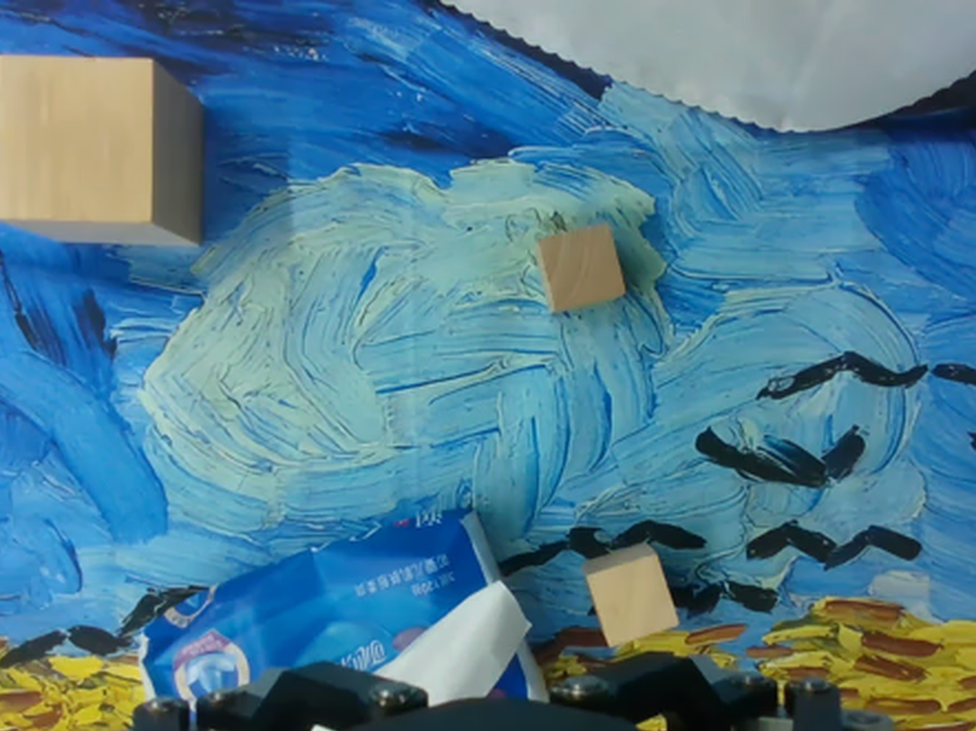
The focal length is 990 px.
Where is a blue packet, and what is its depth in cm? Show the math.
Position in the image: (334, 606)
Edges: (144, 680), (491, 556)
Size in the image = sqrt((491 - 144)^2 + (680 - 556)^2) = 368 px
Actual size: about 14.0 cm
Depth = focal length * actual size / size in the image = 990 * 14.0 / 368 = 37.7 cm
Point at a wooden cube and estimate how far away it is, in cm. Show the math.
Position in the image: (98, 120)
Edges: (95, 240), (98, 57)
Size in the image = sqrt((98 - 95)^2 + (240 - 57)^2) = 183 px
Actual size: about 6.8 cm
Depth = focal length * actual size / size in the image = 990 * 6.8 / 183 = 36.8 cm
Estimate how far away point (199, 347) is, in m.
0.420
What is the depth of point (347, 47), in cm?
42.1
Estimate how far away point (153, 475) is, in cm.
42.0
